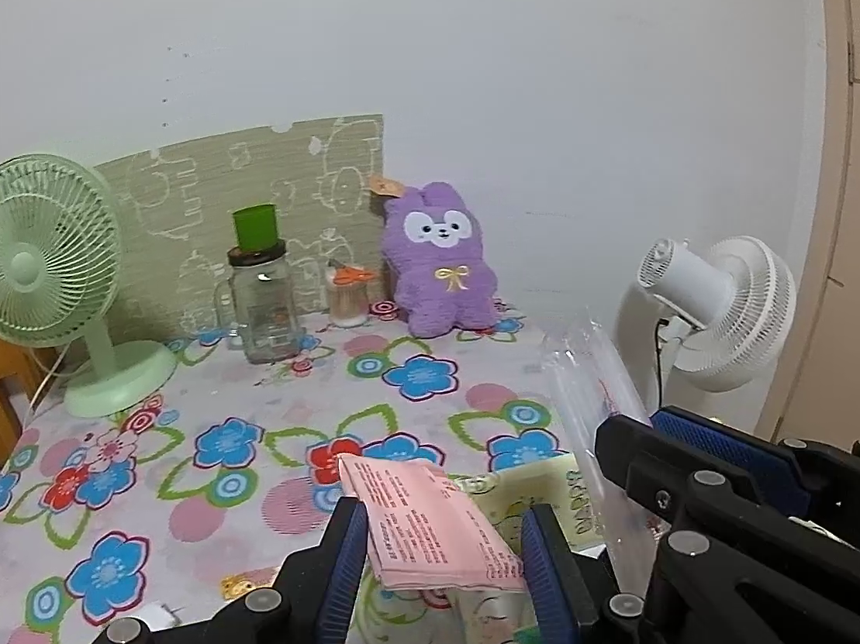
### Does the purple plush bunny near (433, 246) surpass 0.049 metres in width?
Yes

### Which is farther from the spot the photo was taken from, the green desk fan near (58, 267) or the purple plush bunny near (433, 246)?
The purple plush bunny

